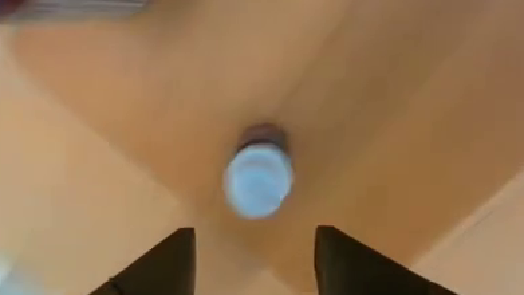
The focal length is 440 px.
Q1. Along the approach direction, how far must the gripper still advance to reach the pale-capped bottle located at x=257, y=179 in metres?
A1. Roughly 0.010 m ahead of the tips.

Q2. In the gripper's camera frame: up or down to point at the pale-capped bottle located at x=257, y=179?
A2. Up.

